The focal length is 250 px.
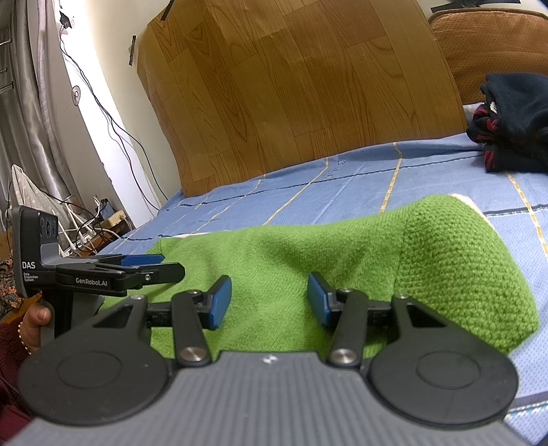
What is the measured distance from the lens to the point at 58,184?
74.8 centimetres

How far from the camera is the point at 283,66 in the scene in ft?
1.386

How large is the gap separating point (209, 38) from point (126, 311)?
2.001ft

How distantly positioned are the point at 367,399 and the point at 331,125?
0.457 metres

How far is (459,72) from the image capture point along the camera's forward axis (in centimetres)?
28.0

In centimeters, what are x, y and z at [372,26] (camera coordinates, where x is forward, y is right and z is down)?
(31.7, 16.7, -35.4)

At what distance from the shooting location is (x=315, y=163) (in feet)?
1.547

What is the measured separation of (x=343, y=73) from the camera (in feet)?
1.248

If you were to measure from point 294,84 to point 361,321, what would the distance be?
0.467 meters

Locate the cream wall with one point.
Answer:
(103, 86)

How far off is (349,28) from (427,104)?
19.2cm

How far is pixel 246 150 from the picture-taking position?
53.8 centimetres

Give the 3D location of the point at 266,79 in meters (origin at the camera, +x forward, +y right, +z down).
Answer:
(0.450, -0.020, -0.300)

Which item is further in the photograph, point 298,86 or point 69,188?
point 69,188

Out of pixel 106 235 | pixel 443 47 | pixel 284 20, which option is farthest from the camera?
pixel 106 235

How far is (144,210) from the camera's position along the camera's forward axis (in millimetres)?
785

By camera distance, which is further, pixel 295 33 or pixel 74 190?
pixel 74 190

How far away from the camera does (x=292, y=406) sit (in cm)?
4.2
